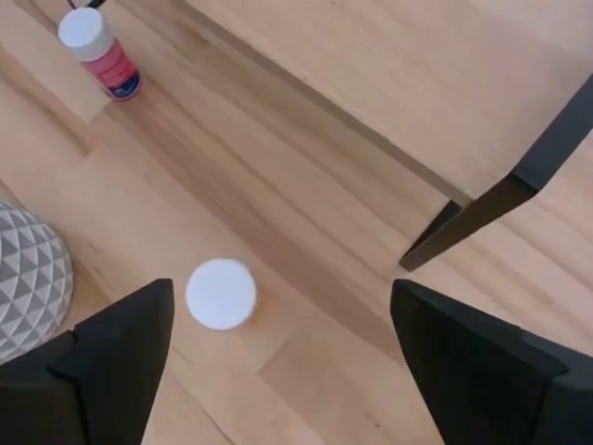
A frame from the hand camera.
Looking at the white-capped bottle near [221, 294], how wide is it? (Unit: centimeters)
approximately 5 centimeters
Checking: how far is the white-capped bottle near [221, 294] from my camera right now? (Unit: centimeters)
approximately 25 centimeters
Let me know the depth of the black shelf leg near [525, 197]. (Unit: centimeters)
approximately 14 centimeters
